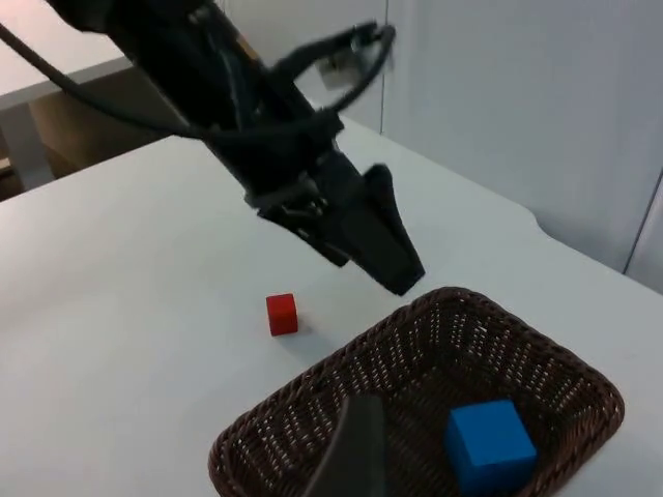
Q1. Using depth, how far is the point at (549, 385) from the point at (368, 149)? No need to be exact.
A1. Around 49 centimeters.

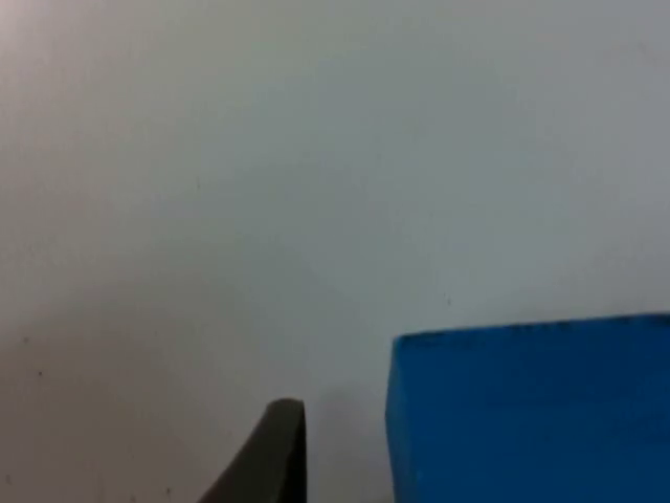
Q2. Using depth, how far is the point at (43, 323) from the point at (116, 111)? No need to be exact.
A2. Around 8 centimeters.

